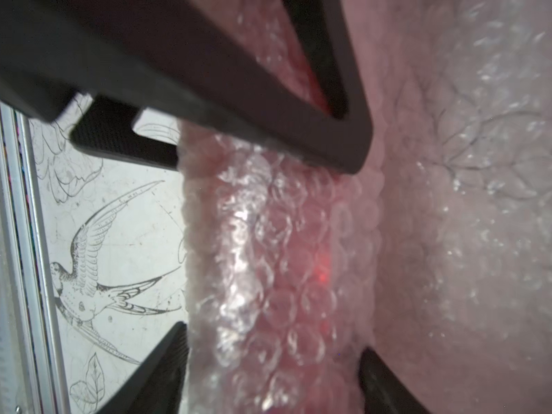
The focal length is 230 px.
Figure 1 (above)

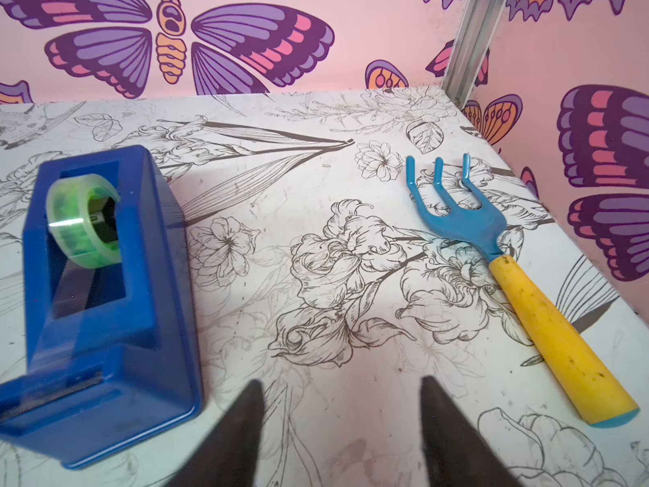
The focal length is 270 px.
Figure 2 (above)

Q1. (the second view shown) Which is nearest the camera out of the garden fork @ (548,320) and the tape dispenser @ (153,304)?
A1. the tape dispenser

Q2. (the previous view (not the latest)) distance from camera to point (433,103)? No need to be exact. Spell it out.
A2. ten centimetres

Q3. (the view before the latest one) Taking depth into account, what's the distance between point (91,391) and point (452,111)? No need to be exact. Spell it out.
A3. thirty-two centimetres

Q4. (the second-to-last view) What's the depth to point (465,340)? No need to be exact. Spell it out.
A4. ten centimetres

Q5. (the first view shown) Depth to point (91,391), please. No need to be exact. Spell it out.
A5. twenty centimetres

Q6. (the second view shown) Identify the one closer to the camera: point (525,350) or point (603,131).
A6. point (525,350)

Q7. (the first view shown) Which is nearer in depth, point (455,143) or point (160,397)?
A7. point (160,397)

